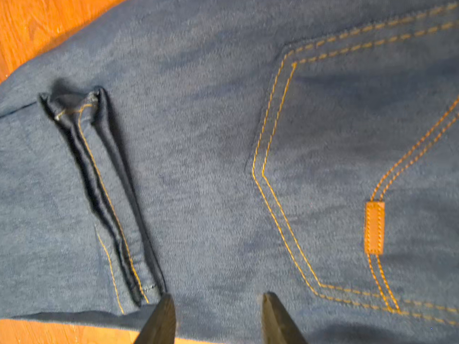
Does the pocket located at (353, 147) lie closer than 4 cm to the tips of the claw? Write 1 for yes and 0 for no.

0

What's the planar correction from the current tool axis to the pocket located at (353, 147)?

7.4 cm right; 4.0 cm up

